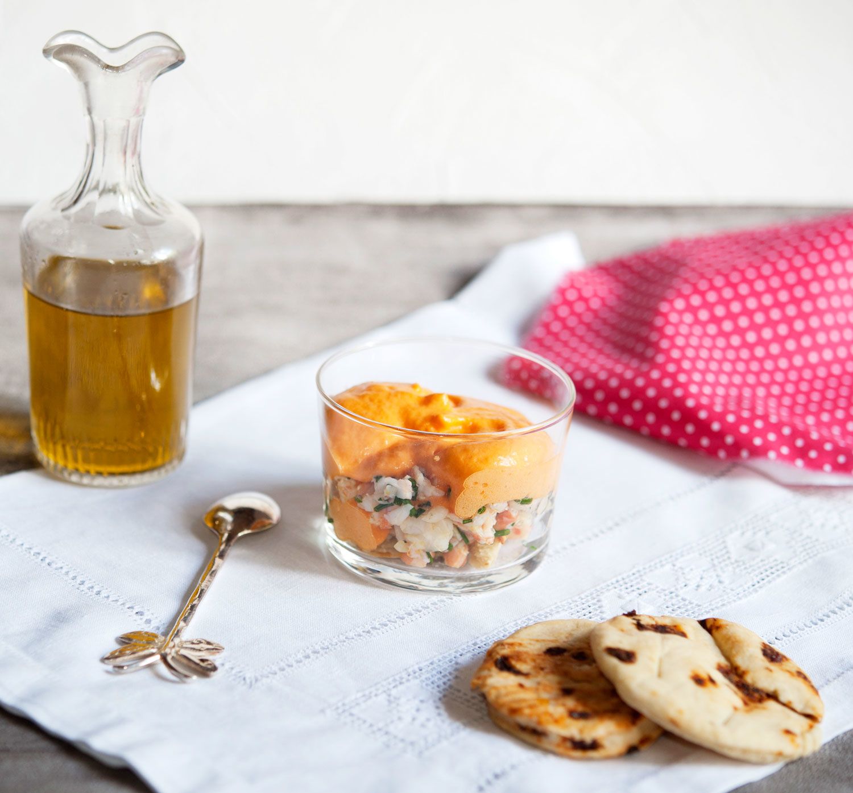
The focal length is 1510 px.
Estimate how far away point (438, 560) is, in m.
0.514
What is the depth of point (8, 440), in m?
0.603
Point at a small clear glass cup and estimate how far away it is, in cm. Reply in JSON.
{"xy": [442, 474], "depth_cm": 49.8}
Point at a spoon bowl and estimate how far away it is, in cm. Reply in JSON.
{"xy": [242, 514], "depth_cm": 55.3}
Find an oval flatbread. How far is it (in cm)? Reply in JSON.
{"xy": [698, 690], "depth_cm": 44.4}
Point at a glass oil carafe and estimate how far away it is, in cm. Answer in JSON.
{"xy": [109, 286], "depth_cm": 54.5}
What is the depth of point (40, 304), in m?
0.552
